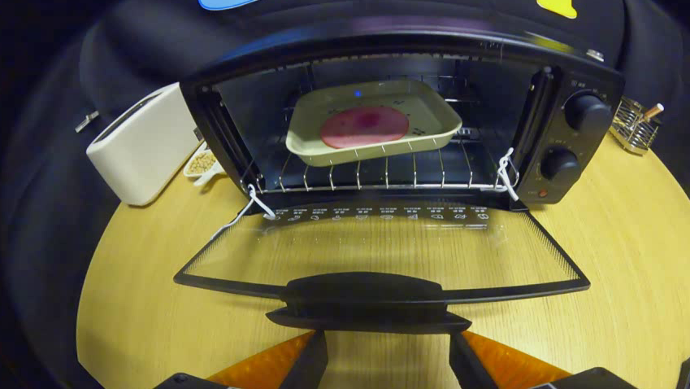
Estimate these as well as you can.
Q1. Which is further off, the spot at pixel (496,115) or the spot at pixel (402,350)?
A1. the spot at pixel (496,115)

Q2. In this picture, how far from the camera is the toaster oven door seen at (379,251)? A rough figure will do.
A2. 222mm

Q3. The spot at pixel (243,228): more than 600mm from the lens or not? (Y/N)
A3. N

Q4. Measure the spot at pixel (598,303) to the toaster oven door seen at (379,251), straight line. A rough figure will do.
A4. 221mm

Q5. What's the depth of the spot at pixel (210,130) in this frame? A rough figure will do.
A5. 193mm

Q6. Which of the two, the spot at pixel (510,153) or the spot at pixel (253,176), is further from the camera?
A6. the spot at pixel (253,176)

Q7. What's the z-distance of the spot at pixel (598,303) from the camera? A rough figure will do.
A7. 136mm

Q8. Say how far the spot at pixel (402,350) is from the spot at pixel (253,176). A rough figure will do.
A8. 214mm

